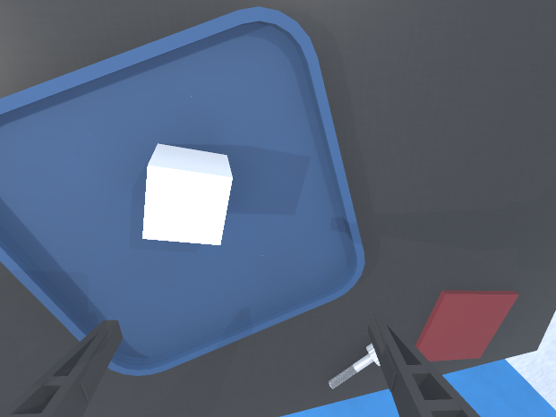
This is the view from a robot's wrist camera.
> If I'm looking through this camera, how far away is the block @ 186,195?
It's 6.2 in away.
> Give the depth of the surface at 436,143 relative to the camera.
Its depth is about 8.8 in.
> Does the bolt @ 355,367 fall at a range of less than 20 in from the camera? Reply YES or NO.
YES
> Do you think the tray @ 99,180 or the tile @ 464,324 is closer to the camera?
It's the tray.
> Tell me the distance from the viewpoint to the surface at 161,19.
Around 6.3 in.
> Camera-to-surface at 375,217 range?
I'd say 9.4 in.
